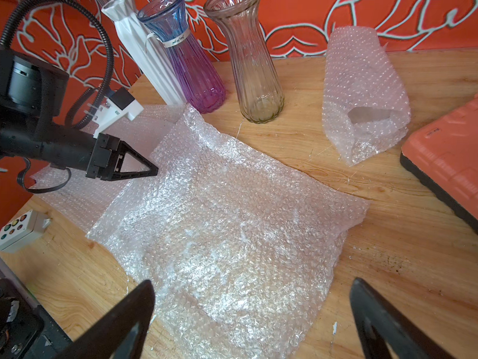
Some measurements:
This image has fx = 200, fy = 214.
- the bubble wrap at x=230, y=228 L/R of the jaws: left
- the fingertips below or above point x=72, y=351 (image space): above
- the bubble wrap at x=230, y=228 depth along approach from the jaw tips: 8.2 inches
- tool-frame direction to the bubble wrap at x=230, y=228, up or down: down
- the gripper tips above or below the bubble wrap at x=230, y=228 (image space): below
